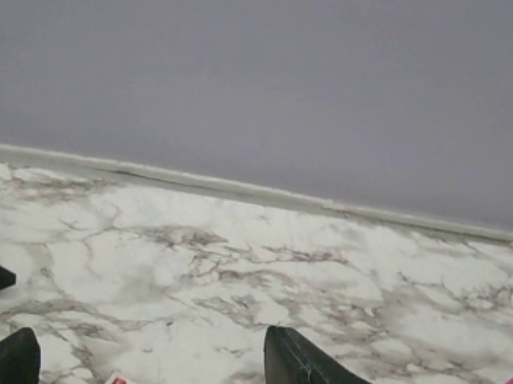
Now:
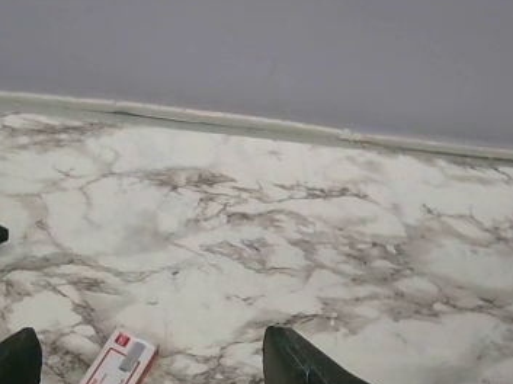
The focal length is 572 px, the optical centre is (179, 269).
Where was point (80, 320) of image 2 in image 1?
[79, 363]
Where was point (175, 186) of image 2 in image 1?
[171, 243]
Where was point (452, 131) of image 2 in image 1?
[426, 207]
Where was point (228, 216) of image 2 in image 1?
[220, 273]
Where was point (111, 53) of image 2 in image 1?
[118, 118]
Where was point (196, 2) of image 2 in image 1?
[200, 79]
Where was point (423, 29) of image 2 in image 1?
[401, 116]
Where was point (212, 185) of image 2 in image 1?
[206, 244]
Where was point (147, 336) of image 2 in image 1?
[142, 382]
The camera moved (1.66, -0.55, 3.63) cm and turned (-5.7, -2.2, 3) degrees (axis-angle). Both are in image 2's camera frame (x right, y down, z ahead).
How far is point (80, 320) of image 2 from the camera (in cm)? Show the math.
In image 1: (79, 363)
Lens distortion: small
Corrected for the turn = (79, 363) rotated by (5.7, 2.2, -3) degrees = (106, 309)
Disparity in x = 106 − 80 = 26 px
Pixels from centre = 106 − 179 = -73 px
Depth = (focal length × move right − pixels from centre × move ahead) ÷ disparity = (572 × 1.66 − (-73) × 3.63) ÷ 26 = (949.52 − (-264.99)) ÷ 26 = 1214.51 ÷ 26 = 46.7 cm
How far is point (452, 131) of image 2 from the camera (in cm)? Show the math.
In image 1: (426, 207)
Lens distortion: small
Corrected for the turn = (426, 207) rotated by (5.7, 2.2, -3) degrees = (452, 133)
Disparity in y = 133 − 131 = 2 px, too small to triangulate
Estimated depth ≈ 67.9 cm
